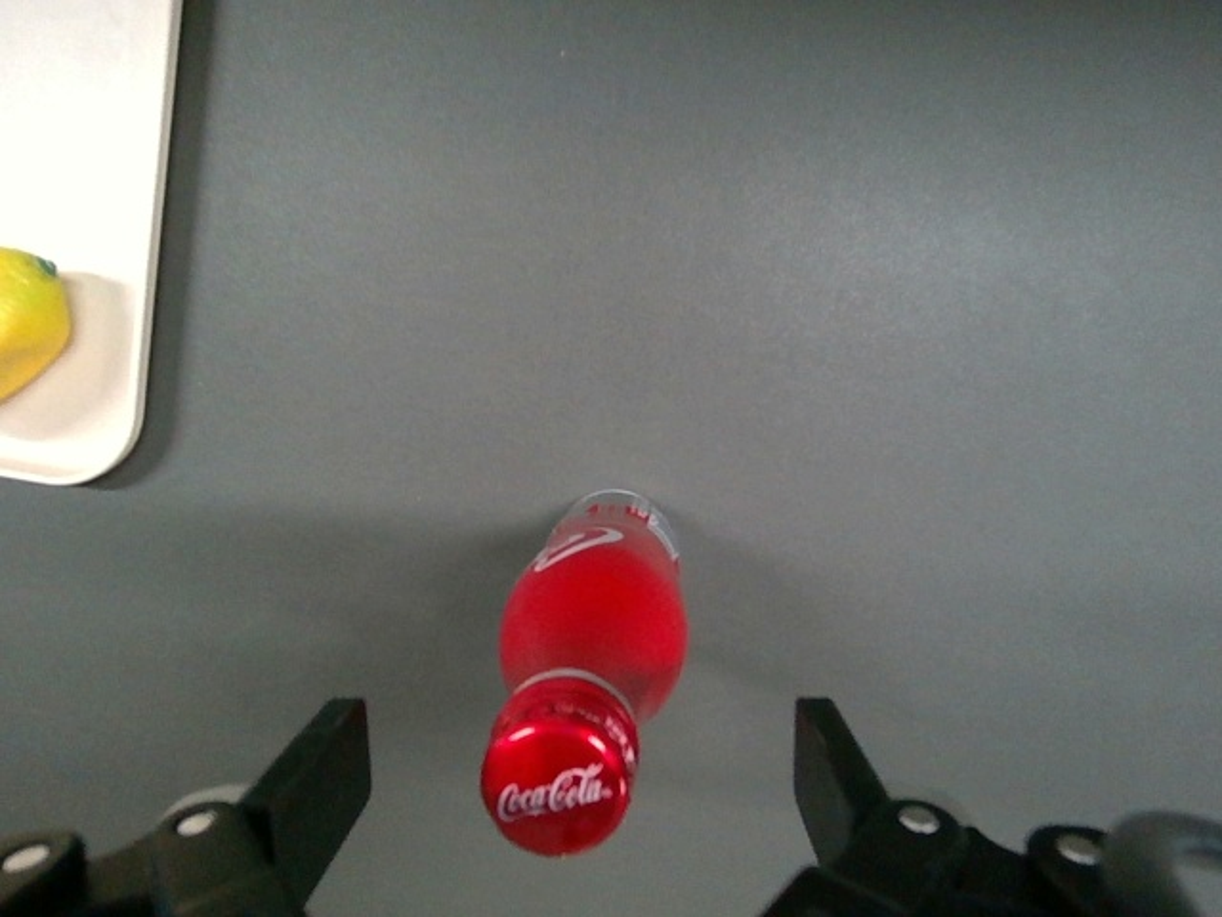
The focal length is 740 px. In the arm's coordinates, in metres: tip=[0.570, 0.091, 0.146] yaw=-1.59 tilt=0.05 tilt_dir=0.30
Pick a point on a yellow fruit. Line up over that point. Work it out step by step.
Yellow fruit: at (35, 323)
Where the gripper would land: (573, 712)
Gap right in the picture ≈ -0.212 m
Gap up in the picture ≈ 0.097 m
Picture right, in the arm's axes = (cos(yaw), sin(yaw)) = (cos(-1.59), sin(-1.59)) = (-0.019, -1.000)
Picture up, in the arm's axes = (-sin(yaw), cos(yaw)) = (1.000, -0.019)
Move = gap right · picture right + gap up · picture up = -0.212 · (-0.019, -1.000) + 0.097 · (1.000, -0.019) = (0.101, 0.210) m
New position = tip + move = (0.570, 0.091) + (0.101, 0.210) = (0.671, 0.301) m
Length of the move = √(0.101² + 0.210²) = 0.233 m
Lined up before the move (within 0.02 m)? 0.233 ≥ 0.02, so no
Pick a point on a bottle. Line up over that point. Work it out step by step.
Bottle: at (596, 625)
Where the gripper would land: (573, 712)
Gap right in the picture ≈ 0.004 m
Gap up in the picture ≈ 0.013 m
Picture right, in the arm's axes = (cos(yaw), sin(yaw)) = (cos(-1.59), sin(-1.59)) = (-0.019, -1.000)
Picture up, in the arm's axes = (-sin(yaw), cos(yaw)) = (1.000, -0.019)
Move = gap right · picture right + gap up · picture up = 0.004 · (-0.019, -1.000) + 0.013 · (1.000, -0.019) = (0.013, -0.004) m
New position = tip + move = (0.570, 0.091) + (0.013, -0.004) = (0.583, 0.087) m
Length of the move = √(0.013² + (-0.004)²) = 0.014 m
Lined up before the move (within 0.02 m)? 0.014 < 0.02, so yes
